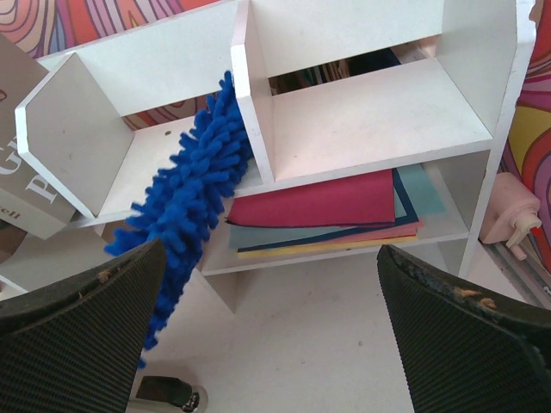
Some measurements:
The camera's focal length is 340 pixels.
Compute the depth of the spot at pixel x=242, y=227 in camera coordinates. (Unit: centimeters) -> 43.5 centimeters
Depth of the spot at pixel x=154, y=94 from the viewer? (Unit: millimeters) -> 389 millimeters
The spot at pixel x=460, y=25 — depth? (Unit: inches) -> 11.6 inches
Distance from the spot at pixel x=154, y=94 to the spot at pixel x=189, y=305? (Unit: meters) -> 0.323 meters
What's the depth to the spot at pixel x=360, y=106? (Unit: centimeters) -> 34.4 centimeters
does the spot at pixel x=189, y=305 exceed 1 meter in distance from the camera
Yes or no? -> No
